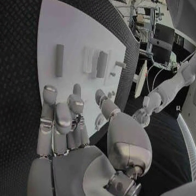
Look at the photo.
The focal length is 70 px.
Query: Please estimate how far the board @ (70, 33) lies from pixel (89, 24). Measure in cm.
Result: roughly 6.3 centimeters
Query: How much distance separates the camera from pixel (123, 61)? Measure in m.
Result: roughly 0.382 meters
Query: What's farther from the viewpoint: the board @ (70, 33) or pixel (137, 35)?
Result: pixel (137, 35)
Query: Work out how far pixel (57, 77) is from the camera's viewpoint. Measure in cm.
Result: roughly 14.7 centimeters
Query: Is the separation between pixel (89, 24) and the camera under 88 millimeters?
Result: nope
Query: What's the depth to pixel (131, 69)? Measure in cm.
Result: roughly 56.0 centimeters
